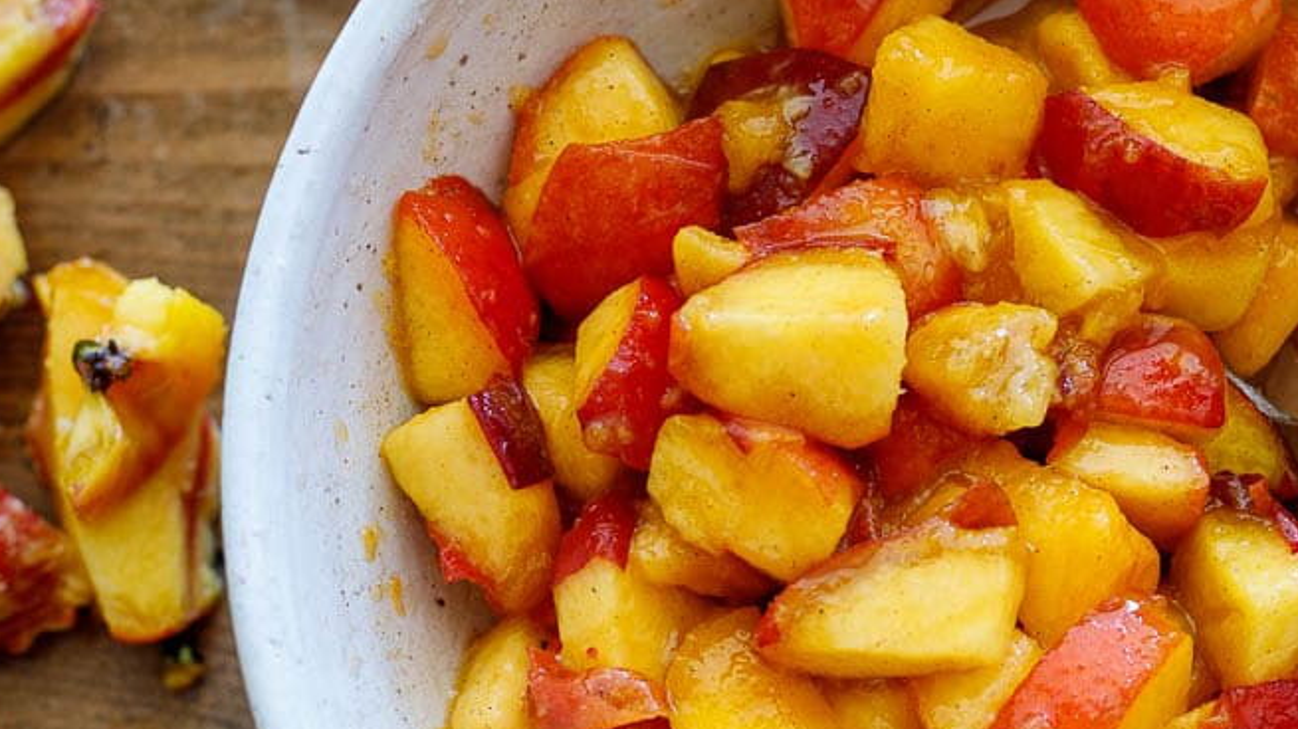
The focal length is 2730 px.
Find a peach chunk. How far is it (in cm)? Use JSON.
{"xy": [159, 508], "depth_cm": 40.3}
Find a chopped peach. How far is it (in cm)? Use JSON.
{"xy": [902, 605], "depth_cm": 33.2}
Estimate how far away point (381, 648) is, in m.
0.34
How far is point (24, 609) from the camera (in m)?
0.40
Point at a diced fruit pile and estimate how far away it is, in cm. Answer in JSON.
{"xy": [991, 539], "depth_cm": 33.7}
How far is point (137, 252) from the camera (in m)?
0.41
